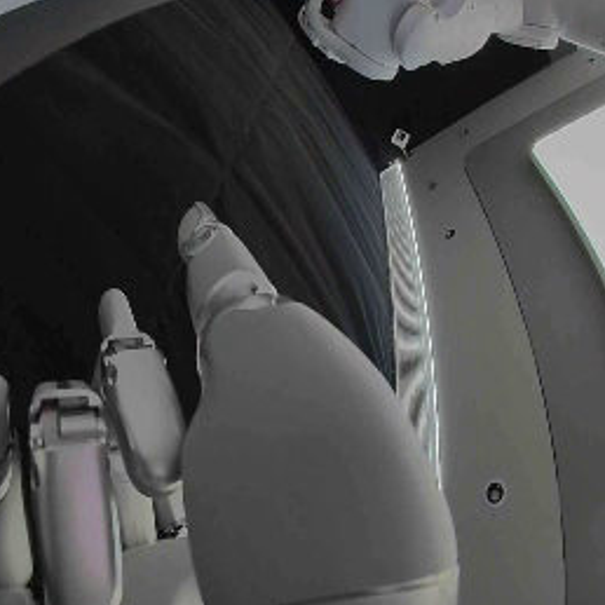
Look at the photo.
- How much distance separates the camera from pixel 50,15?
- The depth of pixel 50,15 is 20 cm.
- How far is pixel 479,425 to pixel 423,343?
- Measured in 3D, the distance from pixel 479,425 to pixel 423,343 is 51 cm.
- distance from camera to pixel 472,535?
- The distance between the lens and pixel 472,535 is 112 cm.
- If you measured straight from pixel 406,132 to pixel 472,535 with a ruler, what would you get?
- A string stretched from pixel 406,132 to pixel 472,535 would measure 281 cm.
